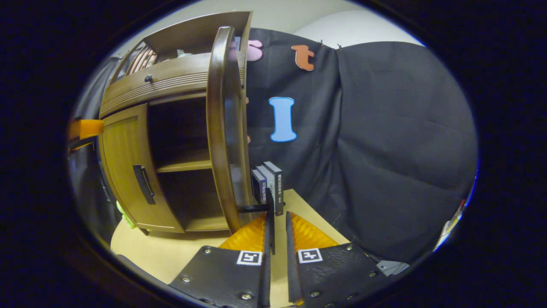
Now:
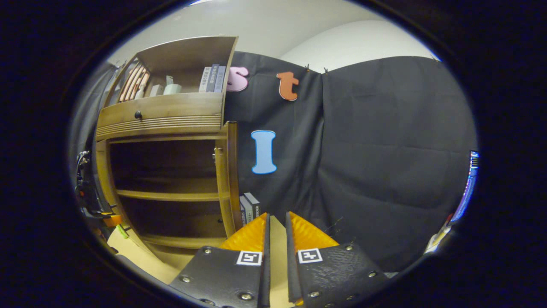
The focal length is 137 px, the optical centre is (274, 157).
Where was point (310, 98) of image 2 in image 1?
[326, 69]
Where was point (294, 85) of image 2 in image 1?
[309, 57]
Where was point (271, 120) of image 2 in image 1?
[288, 88]
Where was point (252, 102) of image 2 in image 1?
[268, 70]
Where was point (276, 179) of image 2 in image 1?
[296, 147]
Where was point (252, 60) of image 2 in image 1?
[265, 35]
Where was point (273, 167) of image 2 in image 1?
[293, 135]
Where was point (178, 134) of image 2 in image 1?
[196, 89]
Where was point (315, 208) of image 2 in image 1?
[334, 182]
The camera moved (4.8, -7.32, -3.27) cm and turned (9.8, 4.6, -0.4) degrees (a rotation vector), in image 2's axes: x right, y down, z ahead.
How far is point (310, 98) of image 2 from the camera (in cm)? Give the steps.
Match in image 1: (326, 69)
Lens distortion: too large to triangulate
Estimated depth ≈ 90.4 cm
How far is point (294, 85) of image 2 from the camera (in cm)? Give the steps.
Match in image 1: (309, 57)
Lens distortion: too large to triangulate
Estimated depth ≈ 86.9 cm
